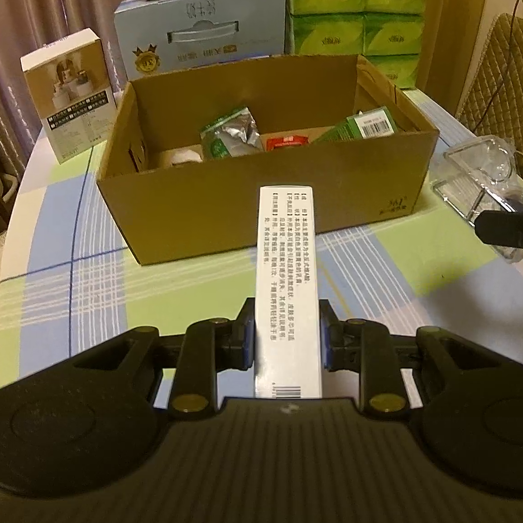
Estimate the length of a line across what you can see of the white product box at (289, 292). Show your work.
Physical size ≈ 2.4 cm
Edges: (256, 292), (317, 292)
Size in pixels = 317 − 256 = 61 px
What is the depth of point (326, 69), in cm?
44.7
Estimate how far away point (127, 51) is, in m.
0.43
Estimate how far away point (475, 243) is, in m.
0.38
